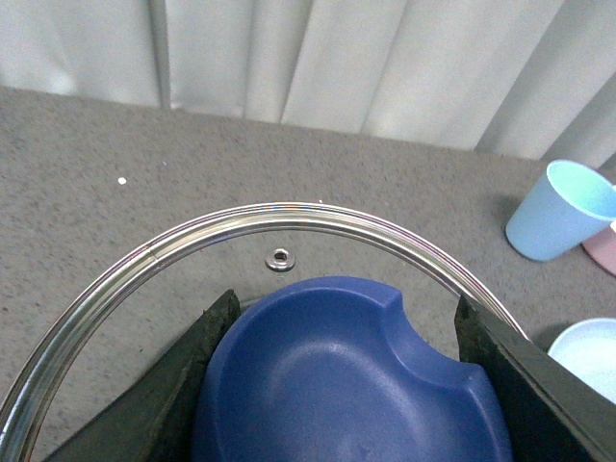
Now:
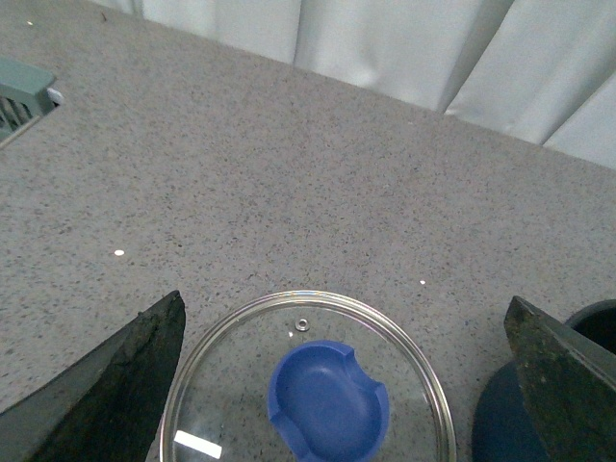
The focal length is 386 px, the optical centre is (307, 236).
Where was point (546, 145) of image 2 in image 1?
[283, 122]
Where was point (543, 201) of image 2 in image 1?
[271, 184]
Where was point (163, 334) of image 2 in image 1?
on the gripper
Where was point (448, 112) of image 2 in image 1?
[172, 106]
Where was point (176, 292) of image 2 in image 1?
on the gripper
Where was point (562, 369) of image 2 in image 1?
on the gripper
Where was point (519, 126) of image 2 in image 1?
[250, 108]
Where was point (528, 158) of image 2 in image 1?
[262, 140]
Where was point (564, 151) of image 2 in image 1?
[301, 125]
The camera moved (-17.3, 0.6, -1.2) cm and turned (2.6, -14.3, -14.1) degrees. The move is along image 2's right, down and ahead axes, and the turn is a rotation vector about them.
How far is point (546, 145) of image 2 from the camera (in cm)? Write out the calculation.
In image 1: (283, 122)
Lens distortion: small
Corrected for the turn = (283, 122) rotated by (-2.6, 14.3, 14.1) degrees = (406, 148)
Parallax in x = 406 - 546 = -140 px
Pixels from centre = 406 - 307 = 99 px
Depth = (focal length * move right - pixels from centre * move ahead) / parallax = (386 * (-17.3) - 99 * (-1.2)) / (-140) = (-6677.8 - (-118.8)) / (-140) = -6559 / (-140) = 46.9 cm
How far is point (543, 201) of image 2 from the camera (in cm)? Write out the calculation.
In image 1: (271, 184)
Lens distortion: small
Corrected for the turn = (271, 184) rotated by (-2.6, 14.3, 14.1) degrees = (379, 206)
Parallax in x = 379 - 543 = -164 px
Pixels from centre = 379 - 307 = 72 px
Depth = (focal length * move right - pixels from centre * move ahead) / parallax = (386 * (-17.3) - 72 * (-1.2)) / (-164) = (-6677.8 - (-86.4)) / (-164) = -6591.4 / (-164) = 40.2 cm
